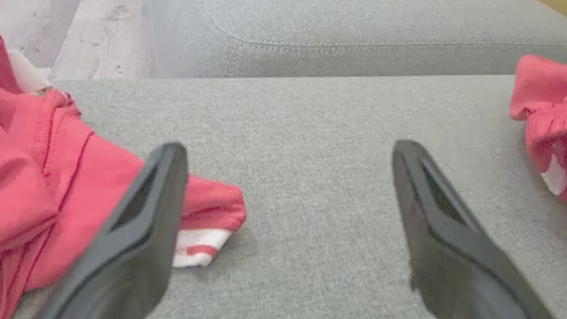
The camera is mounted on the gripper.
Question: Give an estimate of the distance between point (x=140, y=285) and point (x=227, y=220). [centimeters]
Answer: 13.2 centimeters

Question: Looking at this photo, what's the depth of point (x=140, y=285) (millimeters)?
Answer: 80 millimeters

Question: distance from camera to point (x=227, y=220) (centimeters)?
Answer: 21.2 centimeters

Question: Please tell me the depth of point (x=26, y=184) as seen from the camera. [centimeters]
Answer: 19.8 centimeters

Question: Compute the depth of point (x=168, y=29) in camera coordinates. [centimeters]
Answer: 73.2 centimeters

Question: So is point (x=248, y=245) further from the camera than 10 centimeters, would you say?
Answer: yes

